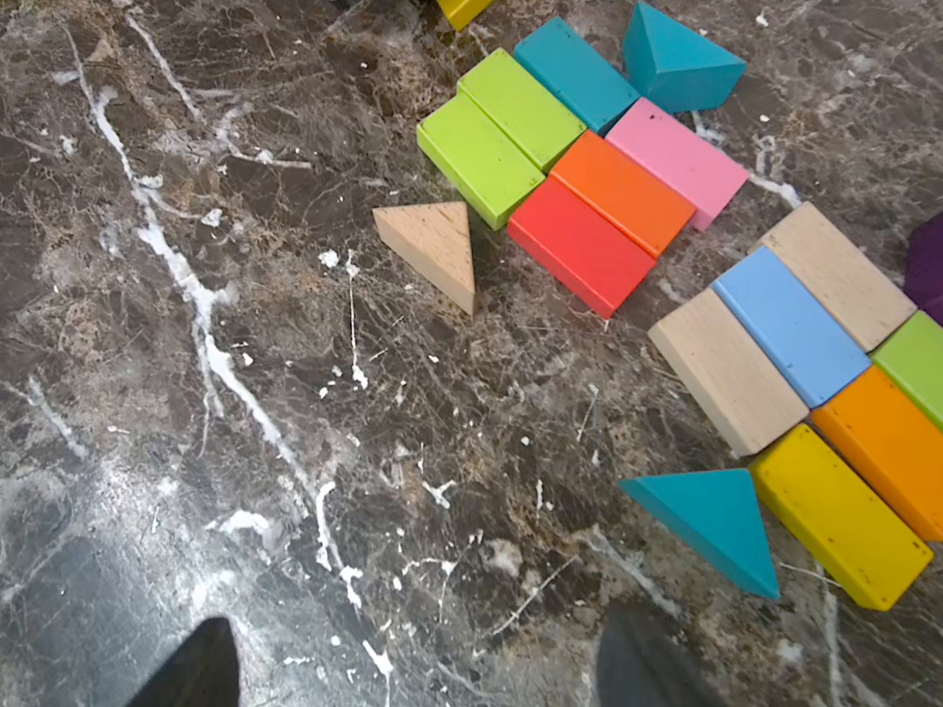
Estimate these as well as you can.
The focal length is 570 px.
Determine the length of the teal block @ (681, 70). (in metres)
Estimated 0.056 m.
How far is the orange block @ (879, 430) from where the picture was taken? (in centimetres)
I'd estimate 22.0 cm.
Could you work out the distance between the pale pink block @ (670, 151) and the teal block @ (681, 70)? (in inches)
Somewhere around 1.3 in.
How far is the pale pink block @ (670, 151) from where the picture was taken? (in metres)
Close to 0.261 m.
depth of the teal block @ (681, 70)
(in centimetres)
That's 25.6 cm.
